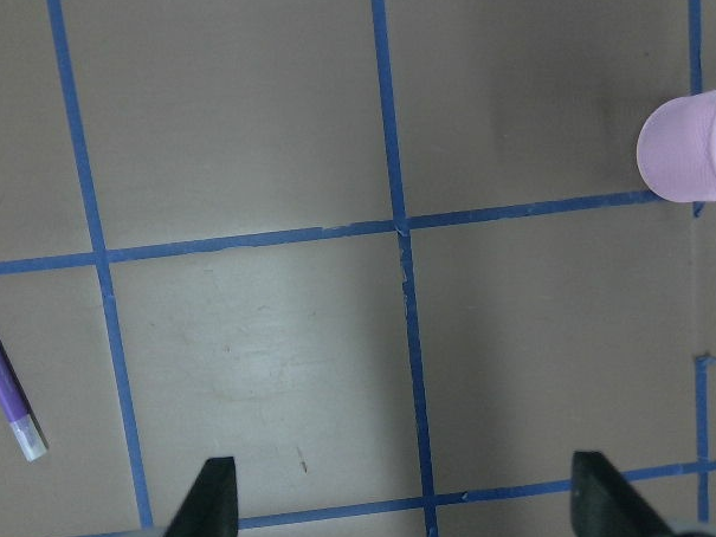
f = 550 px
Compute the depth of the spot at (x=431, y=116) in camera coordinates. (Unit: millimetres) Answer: 427
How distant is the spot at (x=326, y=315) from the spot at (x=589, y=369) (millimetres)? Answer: 226
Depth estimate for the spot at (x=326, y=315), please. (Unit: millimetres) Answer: 447
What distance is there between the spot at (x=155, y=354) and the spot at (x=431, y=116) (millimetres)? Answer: 292
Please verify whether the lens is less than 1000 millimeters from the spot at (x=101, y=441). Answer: Yes
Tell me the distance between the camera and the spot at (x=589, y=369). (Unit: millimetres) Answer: 460
